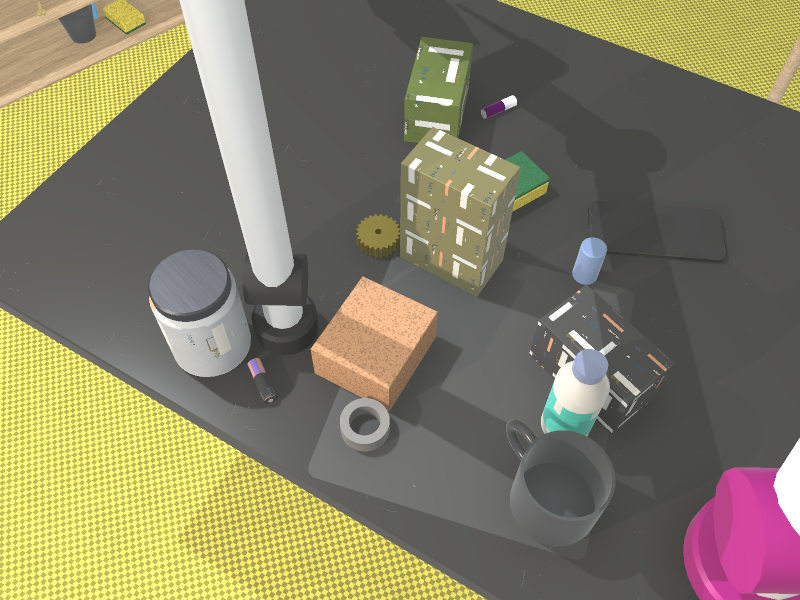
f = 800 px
**Please verify whether the lens is less than 180 cm from the battery near (262, 380). Return JSON.**
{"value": true}

**Is the box near (610, 337) at less than 50 cm from the camera? Return JSON.**
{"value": false}

**Estimate depth: the spot at (335, 424). Give it in centimetres. Return JSON.**
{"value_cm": 82.5}

**which one closer to camera, the gear near (378, 236) or the spot at (606, 403)? Return JSON.**
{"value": "spot at (606, 403)"}

**How far is the spot at (121, 587) from where the picture was taken? Give it in centimetres. Return JSON.**
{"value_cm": 135.4}

**What is the depth value of the spot at (362, 305)? Give it in centimetres. Return JSON.**
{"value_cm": 84.1}

**Depth to the spot at (779, 496), please. Give it in centimetres. Return JSON.**
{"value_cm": 62.1}

**Along the viewing direction, how far away is the spot at (551, 240)? Give it in centimetres. Return JSON.**
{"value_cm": 95.8}

